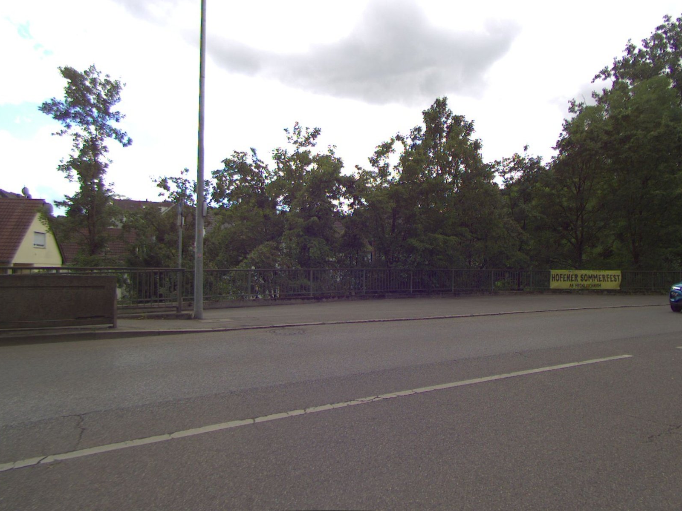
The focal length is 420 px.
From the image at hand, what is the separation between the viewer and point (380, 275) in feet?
62.4

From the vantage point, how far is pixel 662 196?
73.9 feet

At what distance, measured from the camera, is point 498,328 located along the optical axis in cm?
908

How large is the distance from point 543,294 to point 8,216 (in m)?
37.5

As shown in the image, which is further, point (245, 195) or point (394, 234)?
point (245, 195)

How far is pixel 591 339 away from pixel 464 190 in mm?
15528

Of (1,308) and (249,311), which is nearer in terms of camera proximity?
(1,308)

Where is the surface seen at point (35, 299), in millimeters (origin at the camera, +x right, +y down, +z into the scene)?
(-5188, 723, 7008)

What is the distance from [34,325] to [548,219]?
26.3 meters

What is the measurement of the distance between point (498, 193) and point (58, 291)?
23.7m

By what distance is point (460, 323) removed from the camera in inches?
383

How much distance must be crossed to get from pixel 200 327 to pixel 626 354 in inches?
291

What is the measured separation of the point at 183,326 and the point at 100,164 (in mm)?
10336

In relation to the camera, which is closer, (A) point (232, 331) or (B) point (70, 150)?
(A) point (232, 331)

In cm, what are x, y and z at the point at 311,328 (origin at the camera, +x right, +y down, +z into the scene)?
(-59, 141, 832)

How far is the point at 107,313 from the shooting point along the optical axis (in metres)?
7.52

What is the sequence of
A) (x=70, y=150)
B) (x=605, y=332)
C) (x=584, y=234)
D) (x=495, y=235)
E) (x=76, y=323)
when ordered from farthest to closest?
(x=584, y=234) > (x=495, y=235) > (x=70, y=150) > (x=605, y=332) > (x=76, y=323)

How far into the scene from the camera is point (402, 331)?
8.38 metres

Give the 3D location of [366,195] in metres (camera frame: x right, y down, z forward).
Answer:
(1.08, -2.45, 17.82)

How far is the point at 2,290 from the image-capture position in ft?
22.1

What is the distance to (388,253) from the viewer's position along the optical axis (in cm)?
1889

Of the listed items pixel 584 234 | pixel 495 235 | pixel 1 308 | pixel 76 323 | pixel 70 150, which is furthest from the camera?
pixel 584 234

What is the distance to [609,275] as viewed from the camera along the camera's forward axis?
2202cm
